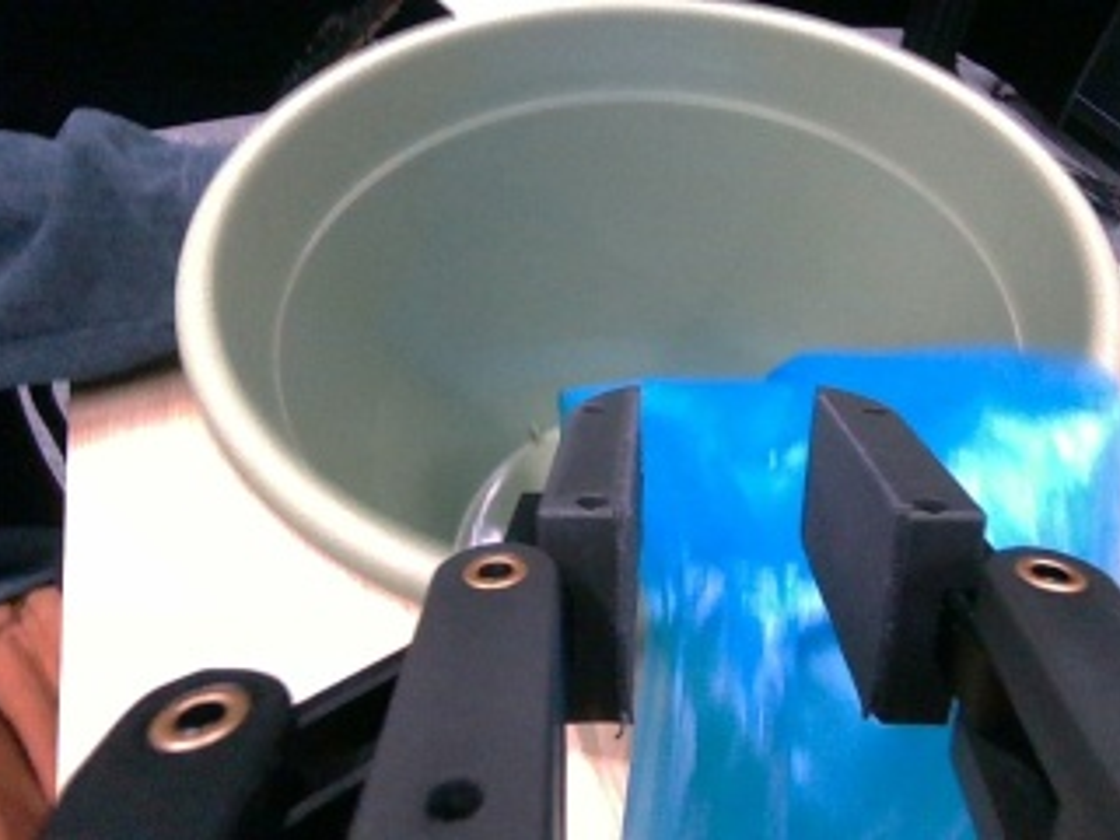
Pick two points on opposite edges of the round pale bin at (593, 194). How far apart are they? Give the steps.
True size ≈ 20.6 cm
Opposite edges: (195, 386), (1006, 119)
Size in the image = √((1006 − 195)² + (386 − 119)²) = 854 px
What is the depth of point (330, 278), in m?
0.22
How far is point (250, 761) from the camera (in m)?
0.05
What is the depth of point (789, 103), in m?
0.24
